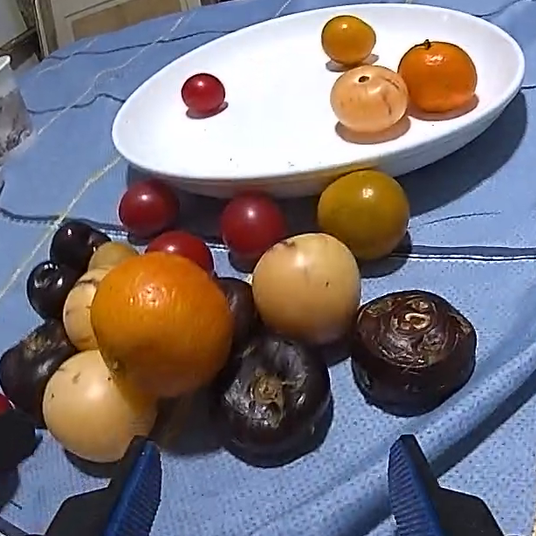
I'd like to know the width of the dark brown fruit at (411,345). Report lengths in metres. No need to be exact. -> 0.04 metres or so.
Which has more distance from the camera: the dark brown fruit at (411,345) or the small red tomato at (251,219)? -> the small red tomato
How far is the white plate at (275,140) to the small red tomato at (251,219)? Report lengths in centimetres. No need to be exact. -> approx 10 centimetres
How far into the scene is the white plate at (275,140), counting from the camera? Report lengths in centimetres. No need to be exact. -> About 30 centimetres from the camera.
